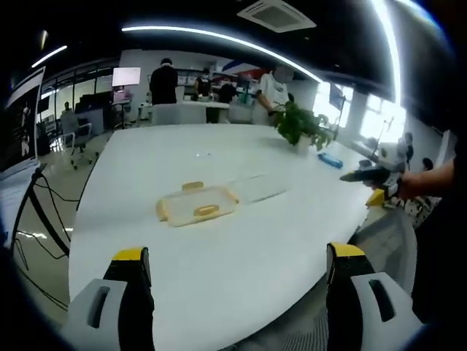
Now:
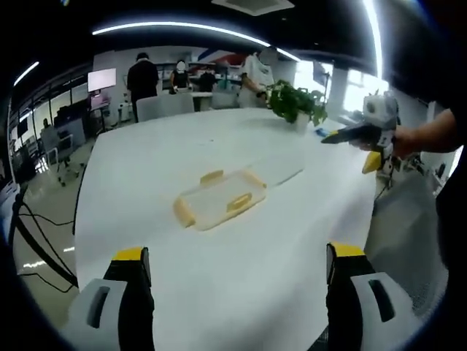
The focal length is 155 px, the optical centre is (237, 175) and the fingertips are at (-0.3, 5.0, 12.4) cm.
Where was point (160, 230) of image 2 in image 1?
[141, 220]
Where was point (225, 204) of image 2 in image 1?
[193, 209]
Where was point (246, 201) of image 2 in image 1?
[212, 211]
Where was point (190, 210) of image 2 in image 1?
[165, 210]
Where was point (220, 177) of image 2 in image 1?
[200, 187]
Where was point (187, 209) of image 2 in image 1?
[164, 208]
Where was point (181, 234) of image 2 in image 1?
[155, 225]
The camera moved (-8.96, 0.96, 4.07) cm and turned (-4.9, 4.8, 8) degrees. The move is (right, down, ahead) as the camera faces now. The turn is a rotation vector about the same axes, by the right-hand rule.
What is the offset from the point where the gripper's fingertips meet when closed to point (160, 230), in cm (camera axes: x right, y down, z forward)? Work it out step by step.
In image 1: (141, 220)
Lens distortion: too large to triangulate
Estimated depth ≈ 23.4 cm
Right of the camera ≈ -13.5 cm
Down from the camera ≈ 9.7 cm
Offset = (right, down, depth) - fingertips = (-13.5, 9.7, 23.4) - (-0.3, 5.0, 12.4) = (-13.2, 4.7, 11.0) cm
Between the fingers? no
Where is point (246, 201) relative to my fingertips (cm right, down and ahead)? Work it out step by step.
In image 1: (212, 211)
Lens distortion: small
Without the rotation = (212, 211) rotated by (4.9, -4.8, -8) degrees = (203, 202)
Parallax in x = 203 - 246 = -43 px
Pixels from centre = 203 - 237 = -34 px
Depth = (focal length · move right - pixels from centre · move ahead) / parallax = (155 · (-8.96) - (-34) · 4.07) / (-43) = (-1388.8 - (-138.38)) / (-43) = -1250.42 / (-43) = 29.1 cm
Right of the camera = (x - centre x) · depth / focal length = (246 - 237) · 29.1 / 155 = 1.7 cm
Down from the camera = (y - centre y) · depth / focal length = (201 - 175) · 29.1 / 155 = 4.9 cm
Offset = (right, down, depth) - fingertips = (1.7, 4.9, 29.1) - (-0.3, 5.0, 12.4) = (2.0, -0.1, 16.7) cm
Between the fingers? no
